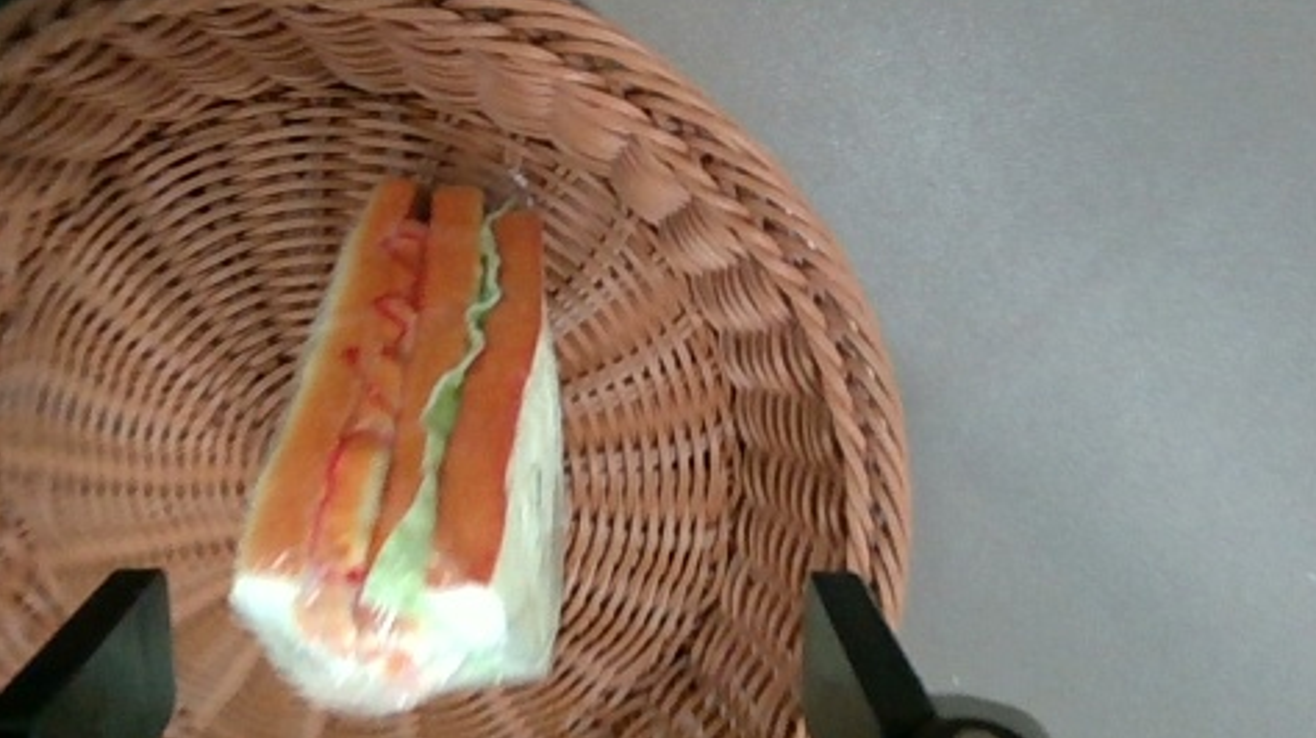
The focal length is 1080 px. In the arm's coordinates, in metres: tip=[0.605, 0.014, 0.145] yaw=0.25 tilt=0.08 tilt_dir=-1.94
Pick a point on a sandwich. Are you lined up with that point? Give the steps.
Sandwich: pixel (409, 445)
Spot straight below the gripper: (523, 459)
Error right in the image ≈ -0.020 m
Error up in the image ≈ 0.006 m
Image right, in the arm's axes = (cos(yaw), sin(yaw)) = (cos(0.25), sin(0.25)) = (0.969, 0.247)
Image up, in the arm's axes = (-sin(yaw), cos(yaw)) = (-0.247, 0.969)
Move = error right × image right + error up × image up = -0.020 × (0.969, 0.247) + 0.006 × (-0.247, 0.969) = (-0.021, 0.001) m
Goal = tip + move = (0.605, 0.014) + (-0.021, 0.001) = (0.584, 0.015) m
Distance to move = √((-0.021)² + 0.001²) = 0.021 m
Lined up (within 0.02 m)? 0.021 ≥ 0.02, so no
